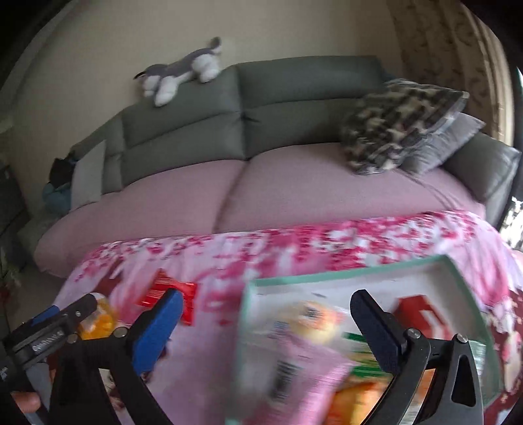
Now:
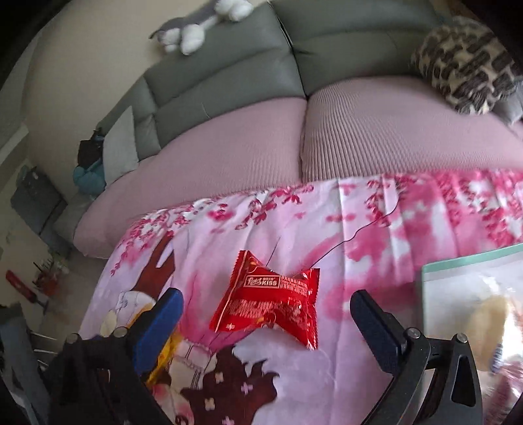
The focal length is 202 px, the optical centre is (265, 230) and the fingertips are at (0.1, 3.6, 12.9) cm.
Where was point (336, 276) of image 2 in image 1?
[209, 288]
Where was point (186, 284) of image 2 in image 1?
[127, 289]
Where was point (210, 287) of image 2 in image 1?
[141, 292]
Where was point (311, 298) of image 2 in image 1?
[191, 296]
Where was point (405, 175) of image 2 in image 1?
[279, 229]
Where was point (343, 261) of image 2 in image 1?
[214, 280]
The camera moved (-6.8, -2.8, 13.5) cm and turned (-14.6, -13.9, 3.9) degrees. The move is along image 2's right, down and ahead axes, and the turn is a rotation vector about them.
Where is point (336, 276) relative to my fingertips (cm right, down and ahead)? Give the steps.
Same point in image 1: (209, 288)
Lens distortion: too large to triangulate
Depth by eye ≈ 16.3 cm
Right of the camera ≈ 6.2 cm
Down from the camera ≈ 3.9 cm
From the fingertips = (right, down, depth) − fingertips = (6.2, 3.9, 16.3) − (0.1, 3.6, 12.9) = (6.1, 0.3, 3.4) cm
Is that point where the fingertips would close? no
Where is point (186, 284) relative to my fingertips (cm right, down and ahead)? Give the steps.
Same point in image 1: (127, 289)
Lens distortion: too large to triangulate
Depth by eye ≈ 21.5 cm
Right of the camera ≈ -9.2 cm
Down from the camera ≈ 6.3 cm
From the fingertips = (right, down, depth) − fingertips = (-9.2, 6.3, 21.5) − (0.1, 3.6, 12.9) = (-9.3, 2.7, 8.6) cm
Is that point where the fingertips would close? no
